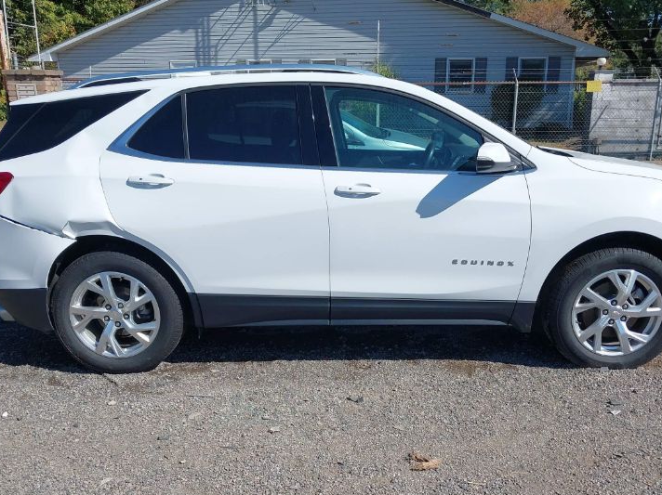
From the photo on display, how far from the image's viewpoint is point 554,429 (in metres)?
3.52

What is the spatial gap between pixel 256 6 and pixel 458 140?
2162 centimetres

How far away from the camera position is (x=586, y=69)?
32.4m

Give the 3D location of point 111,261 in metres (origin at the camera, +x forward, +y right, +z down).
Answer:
(4.15, -1.31, 0.08)

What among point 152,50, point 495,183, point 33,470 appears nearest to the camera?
point 33,470

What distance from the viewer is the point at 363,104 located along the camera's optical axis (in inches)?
169

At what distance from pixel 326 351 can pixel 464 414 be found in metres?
1.21

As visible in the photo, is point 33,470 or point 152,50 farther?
point 152,50

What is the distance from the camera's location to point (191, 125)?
422cm

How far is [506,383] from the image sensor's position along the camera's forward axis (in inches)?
160

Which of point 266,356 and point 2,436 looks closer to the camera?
point 2,436

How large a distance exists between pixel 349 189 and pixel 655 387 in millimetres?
2134

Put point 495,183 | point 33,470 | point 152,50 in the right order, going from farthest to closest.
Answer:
point 152,50, point 495,183, point 33,470

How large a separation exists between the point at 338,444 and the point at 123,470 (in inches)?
40.8

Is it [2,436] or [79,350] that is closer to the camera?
[2,436]

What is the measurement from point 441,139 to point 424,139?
15cm

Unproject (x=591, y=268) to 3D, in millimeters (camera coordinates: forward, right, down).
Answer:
(4023, 1545, 127)

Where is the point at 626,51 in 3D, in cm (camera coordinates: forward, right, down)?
(2519, 1097, -729)

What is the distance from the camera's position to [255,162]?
4.13 meters

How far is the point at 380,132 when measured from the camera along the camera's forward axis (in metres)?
4.56

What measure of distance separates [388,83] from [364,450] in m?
2.18

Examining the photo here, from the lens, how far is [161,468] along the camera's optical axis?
3.28 meters

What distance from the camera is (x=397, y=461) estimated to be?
3.28 m
